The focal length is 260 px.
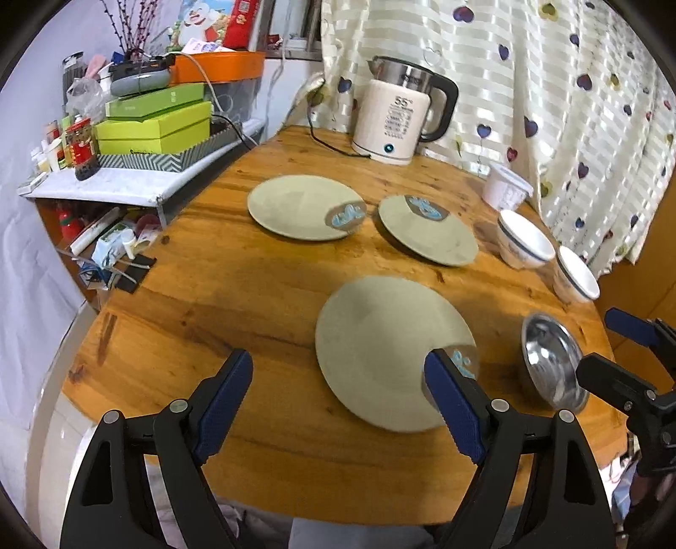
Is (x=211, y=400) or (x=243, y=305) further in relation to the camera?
(x=243, y=305)

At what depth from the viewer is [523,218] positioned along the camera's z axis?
0.349m

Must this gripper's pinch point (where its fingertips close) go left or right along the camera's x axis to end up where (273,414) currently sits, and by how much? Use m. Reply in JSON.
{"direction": "left", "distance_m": 0.045}

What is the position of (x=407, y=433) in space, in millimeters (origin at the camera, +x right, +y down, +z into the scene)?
(54, 115, 168)

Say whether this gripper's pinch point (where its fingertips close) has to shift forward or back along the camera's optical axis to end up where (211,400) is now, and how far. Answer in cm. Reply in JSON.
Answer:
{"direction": "back", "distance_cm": 5.8}

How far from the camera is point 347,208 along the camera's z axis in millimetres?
328

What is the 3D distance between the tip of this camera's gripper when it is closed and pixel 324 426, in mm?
77

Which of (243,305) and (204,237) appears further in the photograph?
(204,237)

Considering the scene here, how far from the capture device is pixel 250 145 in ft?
1.856

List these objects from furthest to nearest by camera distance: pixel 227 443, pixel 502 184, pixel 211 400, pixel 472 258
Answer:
pixel 502 184, pixel 472 258, pixel 227 443, pixel 211 400

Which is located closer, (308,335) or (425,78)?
(308,335)

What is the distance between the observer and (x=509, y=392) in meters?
0.200

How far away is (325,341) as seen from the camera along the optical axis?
198 mm

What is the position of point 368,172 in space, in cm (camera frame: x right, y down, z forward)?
(6.1, -20.8, 45.7)

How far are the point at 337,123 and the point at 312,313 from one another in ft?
1.985

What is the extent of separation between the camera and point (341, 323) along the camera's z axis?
0.703 feet

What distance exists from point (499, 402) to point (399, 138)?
53.8cm

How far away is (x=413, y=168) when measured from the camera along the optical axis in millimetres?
533

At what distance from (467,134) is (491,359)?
66.2 cm

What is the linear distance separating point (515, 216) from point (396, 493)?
42.2 centimetres

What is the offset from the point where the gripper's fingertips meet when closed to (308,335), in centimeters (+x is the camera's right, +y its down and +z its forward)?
(-2.3, 1.0, 8.3)

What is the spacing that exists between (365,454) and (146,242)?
26.40 inches

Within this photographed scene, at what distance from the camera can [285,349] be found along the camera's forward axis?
0.659 feet

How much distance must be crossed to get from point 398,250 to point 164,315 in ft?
0.875

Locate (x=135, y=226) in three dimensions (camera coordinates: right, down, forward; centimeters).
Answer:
(-56.0, -15.5, 55.2)

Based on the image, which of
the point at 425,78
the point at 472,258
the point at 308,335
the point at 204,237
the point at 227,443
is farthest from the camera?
the point at 425,78

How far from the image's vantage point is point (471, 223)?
409mm
